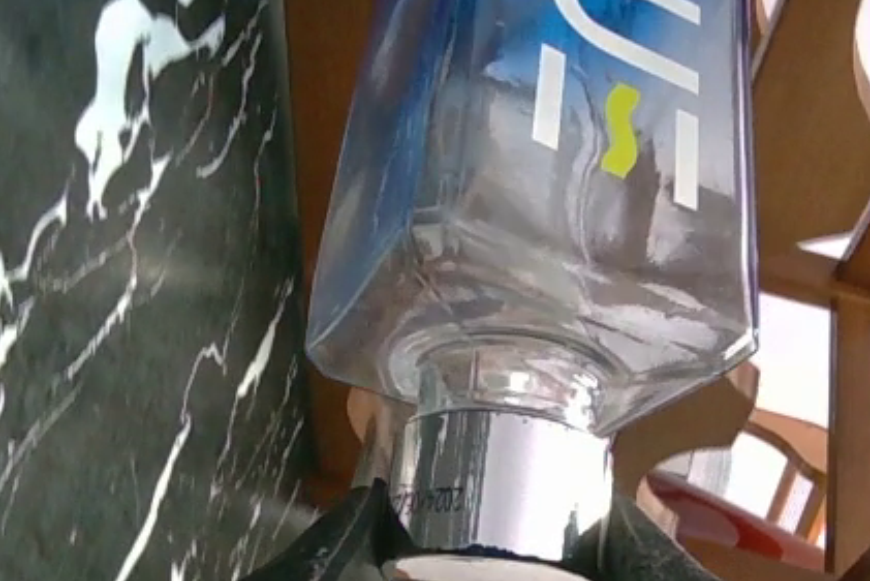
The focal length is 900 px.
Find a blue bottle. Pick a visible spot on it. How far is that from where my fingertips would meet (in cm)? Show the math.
Where the fingertips would meet: pixel (490, 502), depth ≈ 14.9 cm
Blue bottle: pixel (536, 284), depth ≈ 13.0 cm
Ahead = object depth − fingertip depth = 13.0 − 14.9 = -1.9 cm
Right of the fingertips ≈ 0.7 cm
Down from the fingertips ≈ -3.4 cm
Straight-line distance = √(ahead² + right² + down²) = √((-1.9)² + 0.7² + (-3.4)²) = 4.0 cm
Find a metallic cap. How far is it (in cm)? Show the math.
Location: (499, 470)
Edge pixels: (394, 494), (609, 504)
Size in pixels = √((609 − 394)² + (504 − 494)²) = 215 px
Physical size ≈ 3.2 cm
Depth = focal length × physical size ÷ size in pixels = 900 × 3.2 ÷ 215 = 13.4 cm
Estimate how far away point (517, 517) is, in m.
0.124
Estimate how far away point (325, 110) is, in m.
0.243
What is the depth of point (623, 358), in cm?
14.0
